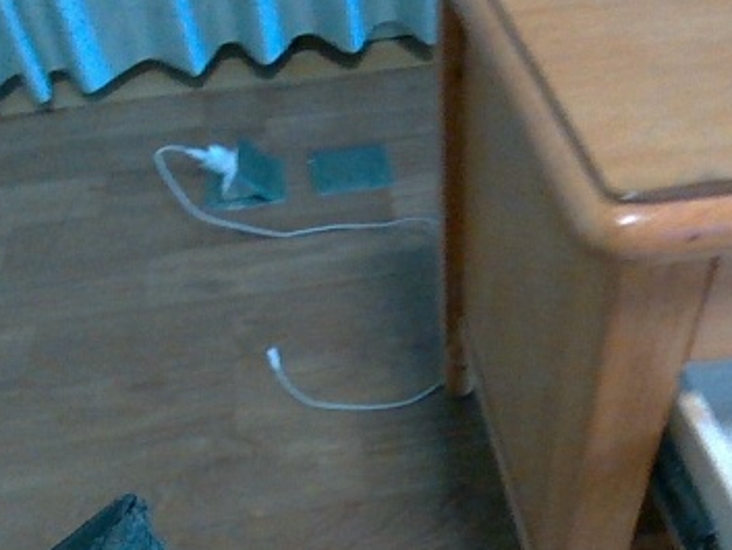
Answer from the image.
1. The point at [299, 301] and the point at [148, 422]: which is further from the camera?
The point at [299, 301]
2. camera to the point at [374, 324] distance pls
101.3 cm
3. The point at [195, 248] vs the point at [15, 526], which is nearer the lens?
The point at [15, 526]
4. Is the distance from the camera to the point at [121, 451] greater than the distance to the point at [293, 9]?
No
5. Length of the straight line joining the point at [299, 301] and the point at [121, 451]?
29.2 cm
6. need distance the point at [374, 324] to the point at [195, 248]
29.9 cm
